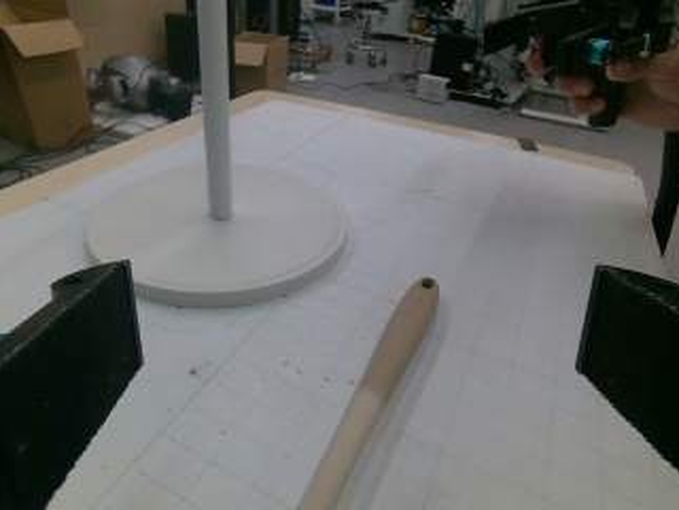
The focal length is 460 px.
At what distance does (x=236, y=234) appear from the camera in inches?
14.00

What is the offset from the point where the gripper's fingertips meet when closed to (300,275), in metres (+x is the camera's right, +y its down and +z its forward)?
(-0.031, 0.008, 0.210)

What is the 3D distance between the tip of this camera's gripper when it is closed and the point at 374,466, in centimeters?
13.8

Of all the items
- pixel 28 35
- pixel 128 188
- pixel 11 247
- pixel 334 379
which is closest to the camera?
pixel 334 379

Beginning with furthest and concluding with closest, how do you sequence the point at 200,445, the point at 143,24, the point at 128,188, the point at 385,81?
the point at 385,81, the point at 143,24, the point at 128,188, the point at 200,445

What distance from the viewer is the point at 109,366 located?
80mm

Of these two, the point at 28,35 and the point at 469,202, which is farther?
the point at 28,35

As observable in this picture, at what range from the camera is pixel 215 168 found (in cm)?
34.7

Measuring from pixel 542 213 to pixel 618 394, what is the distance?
0.415 meters

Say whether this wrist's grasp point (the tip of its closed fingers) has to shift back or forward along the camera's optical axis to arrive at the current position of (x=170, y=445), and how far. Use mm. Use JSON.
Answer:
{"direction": "forward", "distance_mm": 98}

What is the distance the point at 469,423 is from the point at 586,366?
0.164 m

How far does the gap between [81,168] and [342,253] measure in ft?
0.980

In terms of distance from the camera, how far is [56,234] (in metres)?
0.352

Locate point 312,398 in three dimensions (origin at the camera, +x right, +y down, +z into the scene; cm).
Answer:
(-1.5, 7.7, 24.5)

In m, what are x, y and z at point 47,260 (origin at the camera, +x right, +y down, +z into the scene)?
(-0.214, 0.004, 0.323)

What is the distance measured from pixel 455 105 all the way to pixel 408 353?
3.345 m

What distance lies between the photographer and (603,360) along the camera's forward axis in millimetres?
89

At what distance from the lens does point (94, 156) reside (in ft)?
1.610

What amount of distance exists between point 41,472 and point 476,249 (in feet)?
1.232

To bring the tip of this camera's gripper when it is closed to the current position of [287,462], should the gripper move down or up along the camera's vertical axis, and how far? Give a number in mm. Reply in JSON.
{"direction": "down", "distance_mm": 90}

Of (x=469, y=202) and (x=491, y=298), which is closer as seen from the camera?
(x=491, y=298)

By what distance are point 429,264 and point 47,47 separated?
187.5 centimetres

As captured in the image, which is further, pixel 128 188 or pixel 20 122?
pixel 20 122

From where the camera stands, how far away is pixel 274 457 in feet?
0.696

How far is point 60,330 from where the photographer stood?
65 mm

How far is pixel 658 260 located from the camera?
16.13 inches

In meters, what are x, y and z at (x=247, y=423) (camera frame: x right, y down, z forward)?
(-0.046, 0.084, 0.226)
